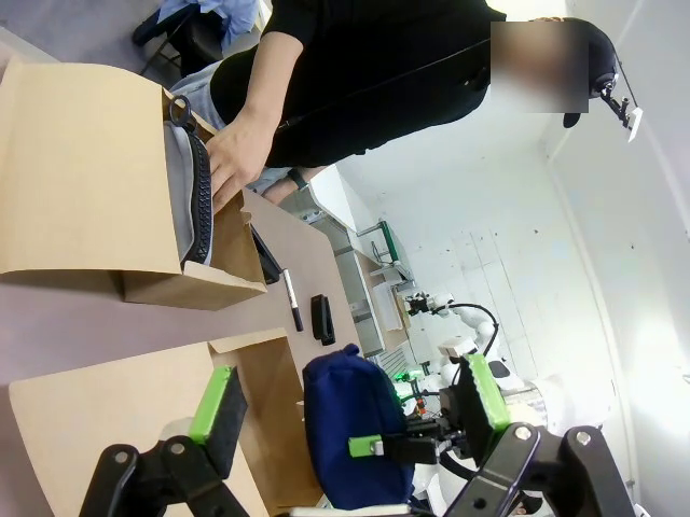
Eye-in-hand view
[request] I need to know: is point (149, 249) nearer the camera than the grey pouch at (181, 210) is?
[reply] yes
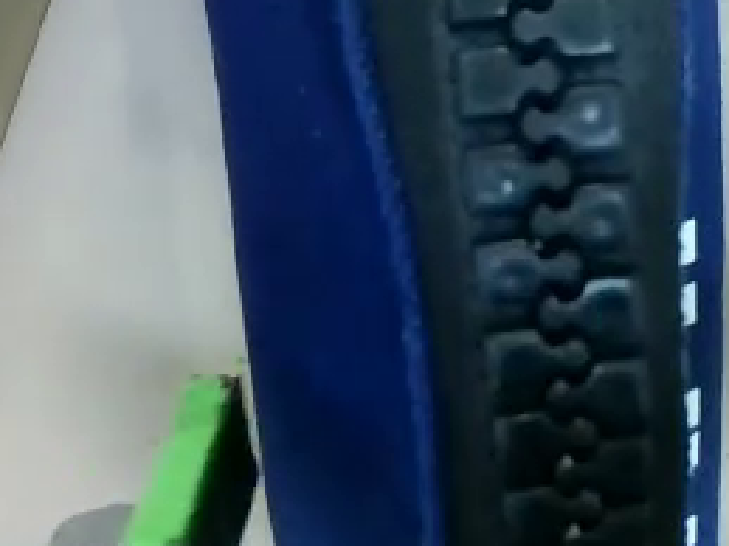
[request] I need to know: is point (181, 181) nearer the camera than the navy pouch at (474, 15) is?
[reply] no
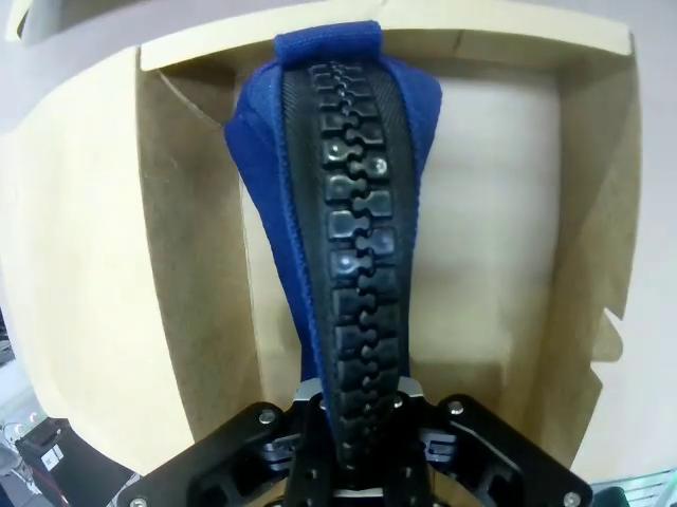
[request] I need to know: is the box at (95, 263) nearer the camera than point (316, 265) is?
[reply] no
